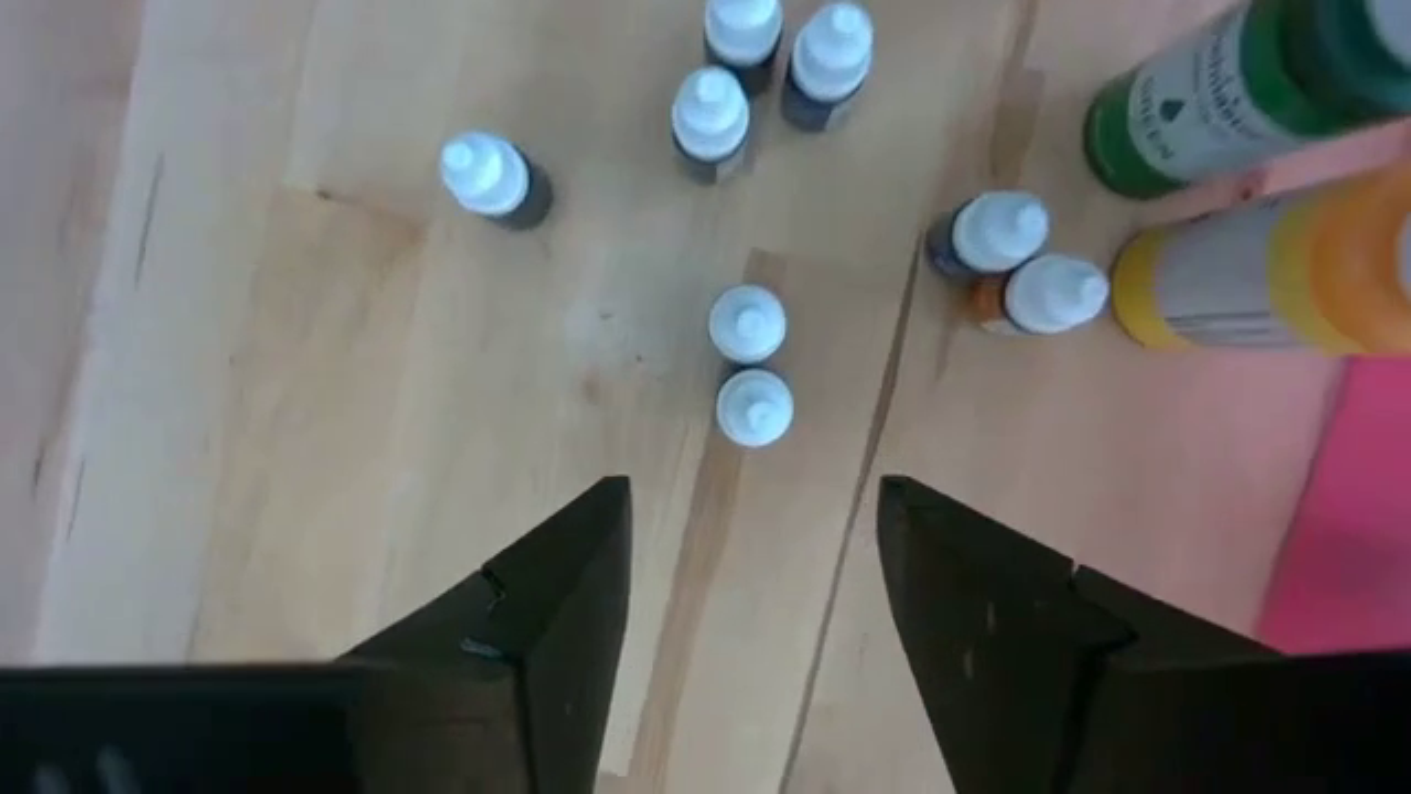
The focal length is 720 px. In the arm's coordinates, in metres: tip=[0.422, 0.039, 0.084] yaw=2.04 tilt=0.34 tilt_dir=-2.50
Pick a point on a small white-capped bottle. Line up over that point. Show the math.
Small white-capped bottle: pixel (752, 400)
Where the gripper would land: (760, 456)
Gap right in the image ≈ -0.002 m
Gap up in the image ≈ 0.017 m
Image right, in the arm's axes = (cos(yaw), sin(yaw)) = (cos(2.04), sin(2.04)) = (-0.452, 0.892)
Image up, in the arm's axes = (-sin(yaw), cos(yaw)) = (-0.892, -0.452)
Move = gap right × image right + gap up × image up = -0.002 × (-0.452, 0.892) + 0.017 × (-0.892, -0.452) = (-0.014, -0.009) m
Goal = tip + move = (0.422, 0.039) + (-0.014, -0.009) = (0.408, 0.030) m
Distance to move = √((-0.014)² + (-0.009)²) = 0.017 m
Lined up before the move (within 0.02 m)? 0.017 < 0.02, so yes
